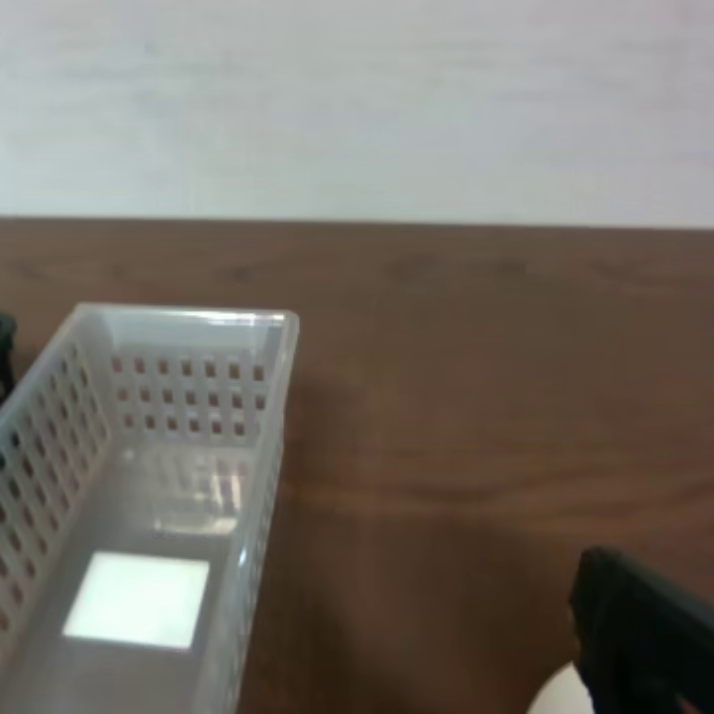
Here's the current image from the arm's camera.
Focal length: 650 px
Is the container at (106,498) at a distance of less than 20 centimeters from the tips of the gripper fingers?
No.

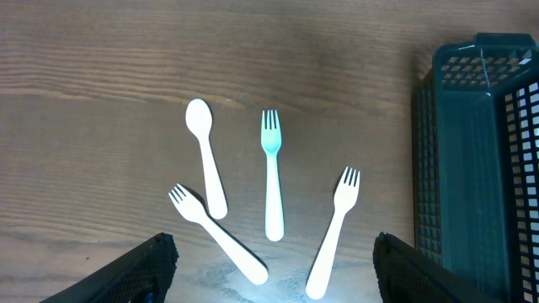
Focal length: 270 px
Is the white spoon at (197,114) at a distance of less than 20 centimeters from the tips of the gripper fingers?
No.

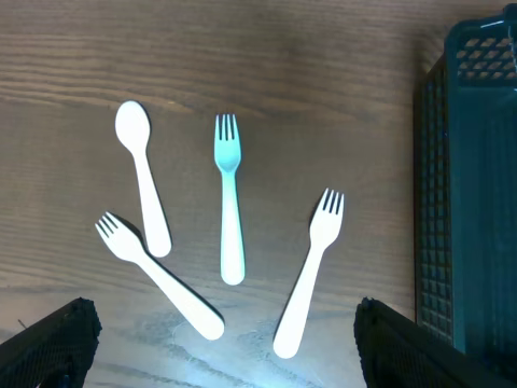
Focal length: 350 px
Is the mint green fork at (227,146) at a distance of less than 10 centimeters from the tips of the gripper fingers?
No.

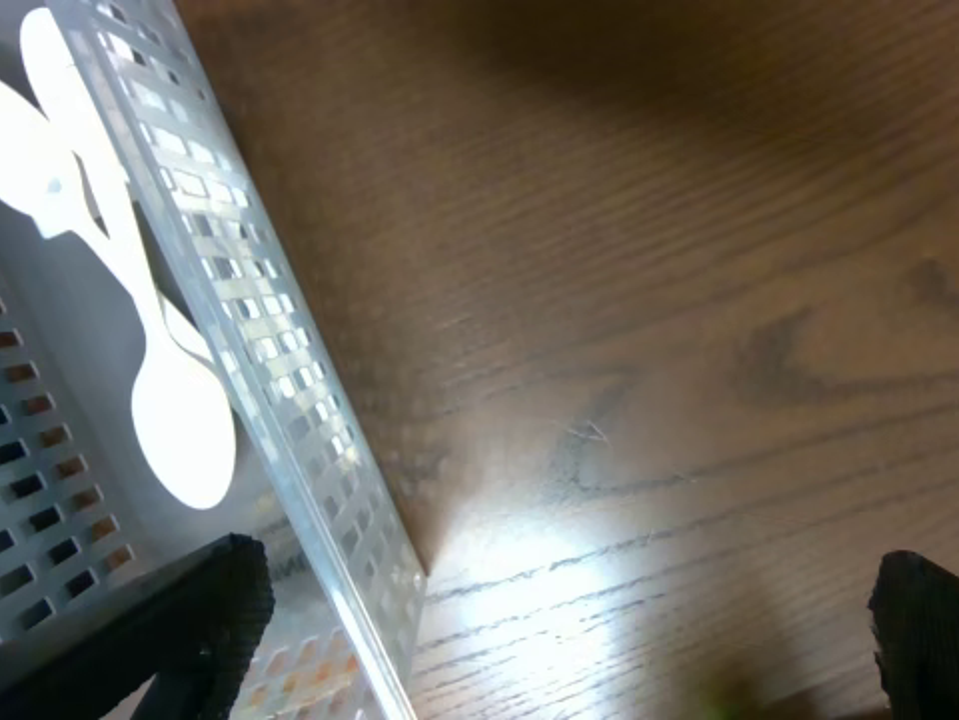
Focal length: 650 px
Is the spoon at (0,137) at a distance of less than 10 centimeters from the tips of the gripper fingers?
No.

